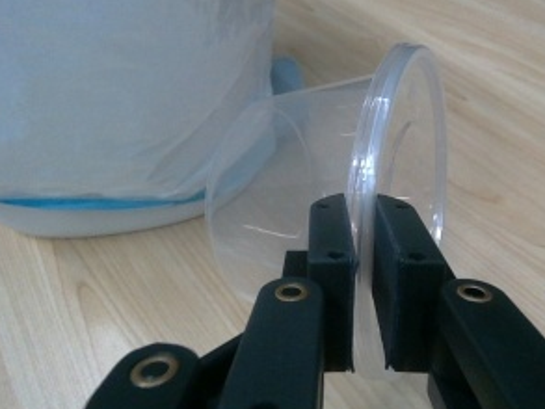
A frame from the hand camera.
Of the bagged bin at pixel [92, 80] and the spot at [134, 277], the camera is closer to the bagged bin at pixel [92, 80].
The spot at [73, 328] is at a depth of 222 millimetres.
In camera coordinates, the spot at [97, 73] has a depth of 119 millimetres.
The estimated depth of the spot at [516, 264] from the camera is 206 millimetres.
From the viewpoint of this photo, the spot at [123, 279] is 236 millimetres away.
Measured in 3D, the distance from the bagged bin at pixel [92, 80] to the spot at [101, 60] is 8 millimetres.
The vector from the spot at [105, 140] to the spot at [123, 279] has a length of 115 millimetres.
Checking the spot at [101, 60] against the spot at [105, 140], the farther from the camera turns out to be the spot at [105, 140].
